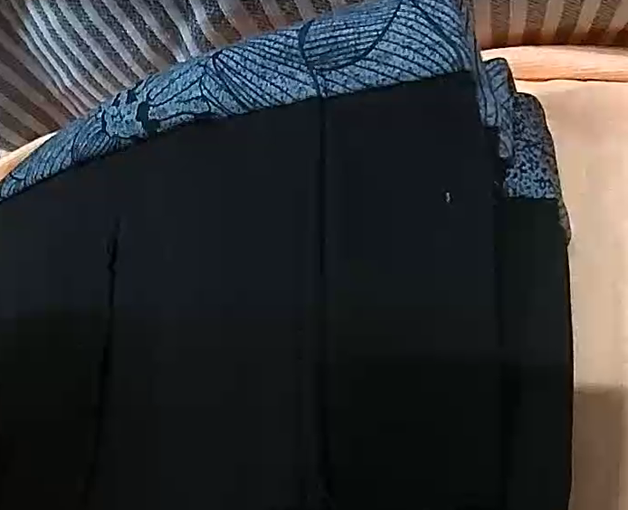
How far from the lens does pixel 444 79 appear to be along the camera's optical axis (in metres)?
0.140

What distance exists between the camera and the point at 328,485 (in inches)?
4.71

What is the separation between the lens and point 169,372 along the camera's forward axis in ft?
0.487

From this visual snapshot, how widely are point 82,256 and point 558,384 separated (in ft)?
0.490

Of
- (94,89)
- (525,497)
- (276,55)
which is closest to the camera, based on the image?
(525,497)

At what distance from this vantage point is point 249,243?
0.490 feet

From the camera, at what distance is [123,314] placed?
16.2 centimetres

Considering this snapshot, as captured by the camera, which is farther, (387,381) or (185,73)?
(185,73)

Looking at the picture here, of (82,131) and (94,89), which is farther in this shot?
(94,89)

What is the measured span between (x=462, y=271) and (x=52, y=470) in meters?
0.138

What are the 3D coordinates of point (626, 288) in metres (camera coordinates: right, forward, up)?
(0.099, 0.160, -0.006)

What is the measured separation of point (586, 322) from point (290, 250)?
94 mm

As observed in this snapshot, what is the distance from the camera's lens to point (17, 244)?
198 mm

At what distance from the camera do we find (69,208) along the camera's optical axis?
0.621 ft

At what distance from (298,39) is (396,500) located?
12.8cm

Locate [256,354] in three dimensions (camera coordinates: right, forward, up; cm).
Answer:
(-1.4, 13.8, -2.5)

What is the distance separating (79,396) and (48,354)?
0.023 meters

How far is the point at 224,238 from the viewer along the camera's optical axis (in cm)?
15.4

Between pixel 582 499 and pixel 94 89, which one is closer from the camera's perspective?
pixel 582 499

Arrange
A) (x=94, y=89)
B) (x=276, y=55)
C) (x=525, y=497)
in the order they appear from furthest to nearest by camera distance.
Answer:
(x=94, y=89), (x=276, y=55), (x=525, y=497)

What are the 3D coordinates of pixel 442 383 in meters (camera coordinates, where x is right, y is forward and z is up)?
(0.028, 0.118, -0.028)

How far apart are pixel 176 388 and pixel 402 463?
0.214 feet

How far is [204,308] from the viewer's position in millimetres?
150
